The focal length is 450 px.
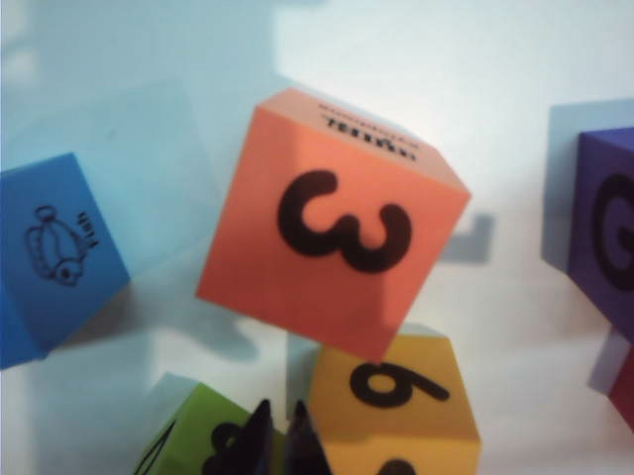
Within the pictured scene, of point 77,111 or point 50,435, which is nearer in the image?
point 77,111

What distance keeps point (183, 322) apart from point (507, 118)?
5.40 inches

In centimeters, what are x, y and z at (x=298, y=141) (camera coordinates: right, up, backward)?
(-0.6, 2.1, -9.6)

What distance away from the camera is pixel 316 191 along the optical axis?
10.0cm

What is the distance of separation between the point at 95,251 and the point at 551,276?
158 millimetres

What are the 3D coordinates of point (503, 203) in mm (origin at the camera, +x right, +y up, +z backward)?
(59, 12, -150)

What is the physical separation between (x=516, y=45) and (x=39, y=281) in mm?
154

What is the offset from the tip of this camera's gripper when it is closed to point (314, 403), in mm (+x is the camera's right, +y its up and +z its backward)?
(6, -13, -43)

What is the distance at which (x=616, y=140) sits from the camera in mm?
124

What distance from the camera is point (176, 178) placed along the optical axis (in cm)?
15.5

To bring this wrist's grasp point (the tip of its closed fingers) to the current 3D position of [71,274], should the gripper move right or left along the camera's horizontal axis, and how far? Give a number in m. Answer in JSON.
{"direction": "left", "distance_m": 0.070}

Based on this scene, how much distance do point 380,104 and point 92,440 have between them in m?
0.19

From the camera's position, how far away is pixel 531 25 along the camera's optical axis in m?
0.13

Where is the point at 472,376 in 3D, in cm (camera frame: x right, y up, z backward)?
(5.7, -5.4, -17.6)

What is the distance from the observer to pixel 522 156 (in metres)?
0.14

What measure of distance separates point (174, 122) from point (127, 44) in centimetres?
2.6

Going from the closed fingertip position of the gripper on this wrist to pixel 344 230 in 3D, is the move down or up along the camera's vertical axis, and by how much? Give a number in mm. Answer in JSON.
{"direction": "up", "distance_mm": 40}

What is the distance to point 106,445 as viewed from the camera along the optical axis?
0.674 feet

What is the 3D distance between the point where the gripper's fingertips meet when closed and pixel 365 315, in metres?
0.03

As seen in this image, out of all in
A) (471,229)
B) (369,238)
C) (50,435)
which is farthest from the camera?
(50,435)

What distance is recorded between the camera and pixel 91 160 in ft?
0.51

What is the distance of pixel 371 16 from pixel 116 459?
0.703 feet

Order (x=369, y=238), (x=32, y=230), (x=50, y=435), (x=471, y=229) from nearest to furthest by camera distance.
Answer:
1. (x=369, y=238)
2. (x=32, y=230)
3. (x=471, y=229)
4. (x=50, y=435)

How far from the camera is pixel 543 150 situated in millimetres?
143

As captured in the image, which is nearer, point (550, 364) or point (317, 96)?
point (317, 96)

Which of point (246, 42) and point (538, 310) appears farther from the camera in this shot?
point (538, 310)

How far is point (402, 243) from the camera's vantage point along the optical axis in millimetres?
103
